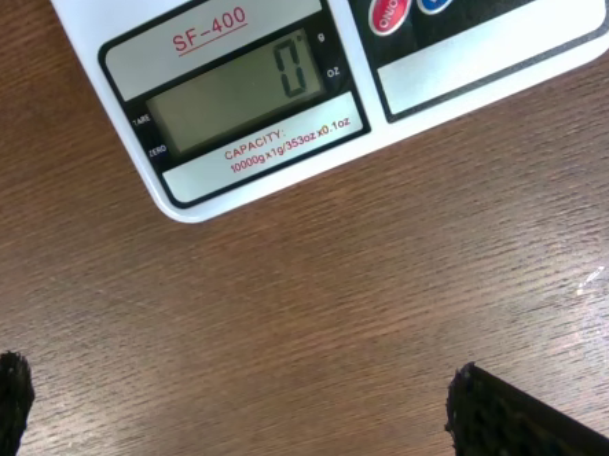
For alignment with the scale at (264, 77), how much vertical motion in the tool frame does the gripper need? -> 5cm up
How far in the gripper's pointing direction does the scale at (264, 77) lie beyond the fingertips? -> 7cm
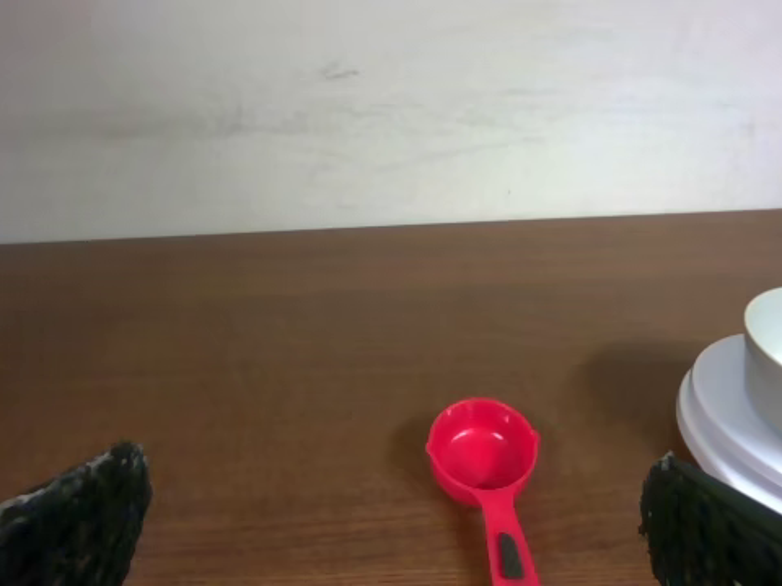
How far in the gripper's pointing direction does the red scoop at (481, 448) lie beyond the fingertips? -> 17cm
